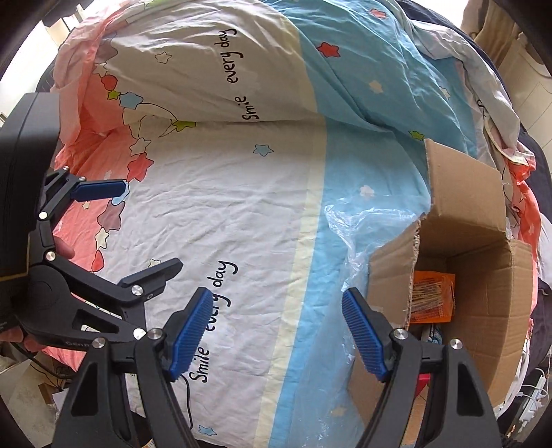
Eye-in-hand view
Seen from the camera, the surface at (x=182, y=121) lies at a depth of 40.0 centimetres.
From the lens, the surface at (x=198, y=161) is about 36.5 centimetres away.
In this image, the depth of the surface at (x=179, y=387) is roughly 26.4 centimetres.
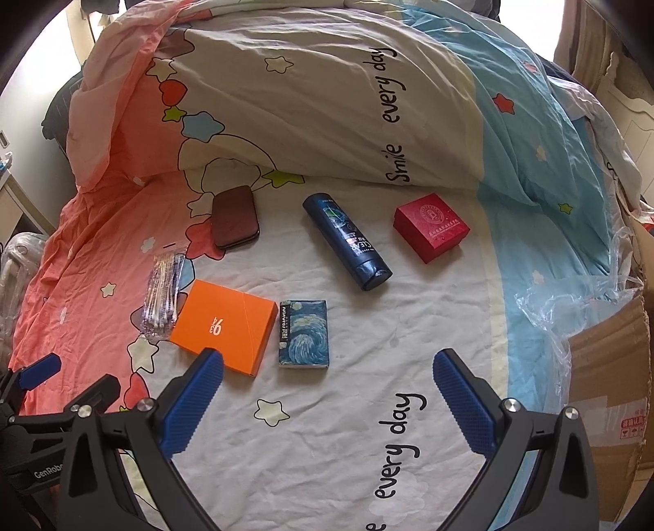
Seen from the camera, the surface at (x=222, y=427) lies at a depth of 19.9 centimetres.
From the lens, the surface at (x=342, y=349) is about 23.8 centimetres away.
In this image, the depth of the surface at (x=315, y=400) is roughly 21.4 centimetres.
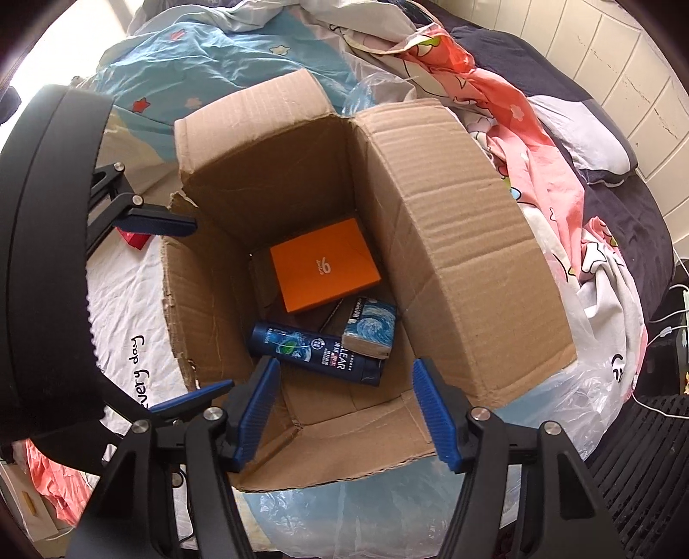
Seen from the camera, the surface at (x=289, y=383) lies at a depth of 27.5 centimetres.
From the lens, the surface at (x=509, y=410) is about 19.6 centimetres away.
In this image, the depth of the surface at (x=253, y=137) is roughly 17.7 centimetres.
